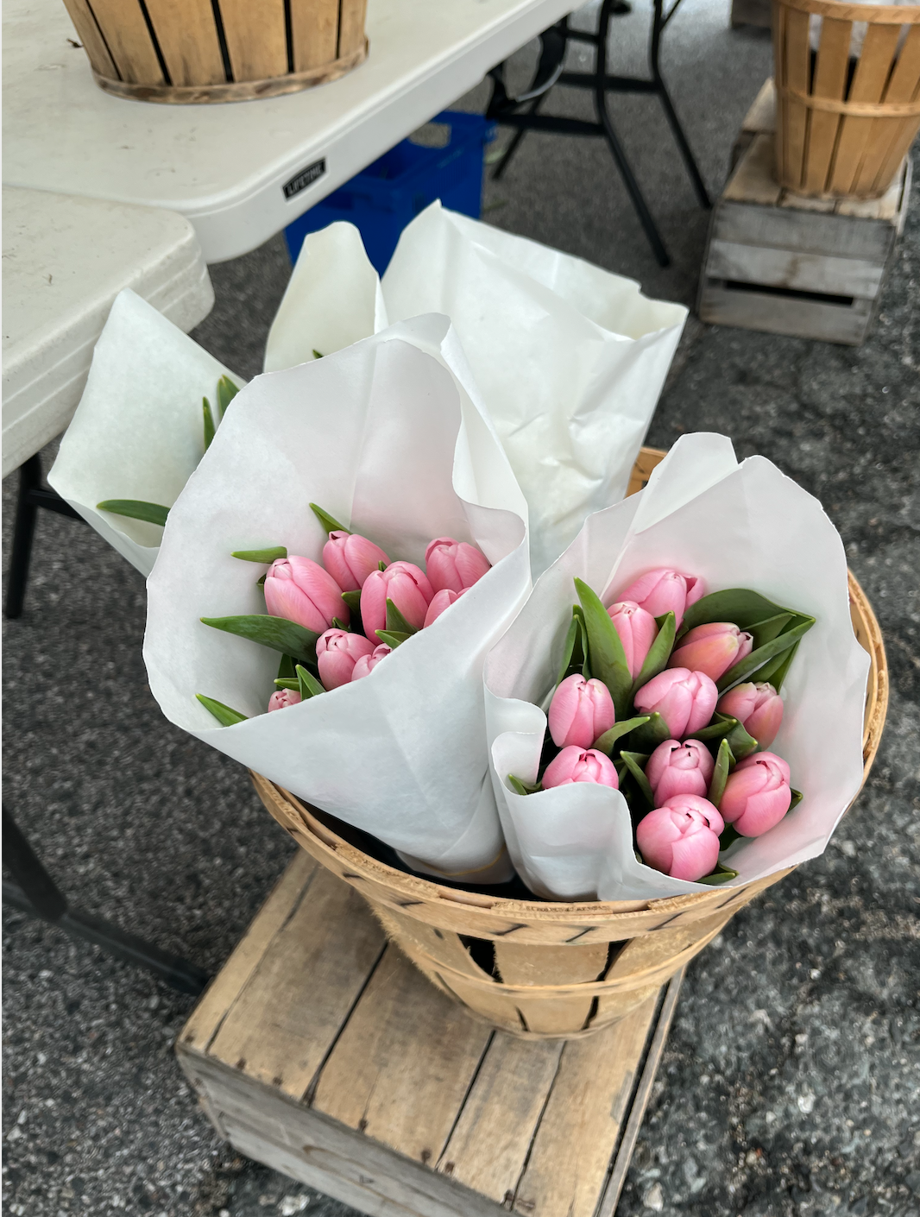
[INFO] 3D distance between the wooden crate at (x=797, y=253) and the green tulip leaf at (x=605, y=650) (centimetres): 171.3
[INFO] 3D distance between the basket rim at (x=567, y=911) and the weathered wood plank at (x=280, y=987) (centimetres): 45.8
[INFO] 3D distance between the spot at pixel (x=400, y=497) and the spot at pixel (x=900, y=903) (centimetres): 90.8
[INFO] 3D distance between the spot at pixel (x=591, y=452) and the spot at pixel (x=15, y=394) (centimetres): 38.9
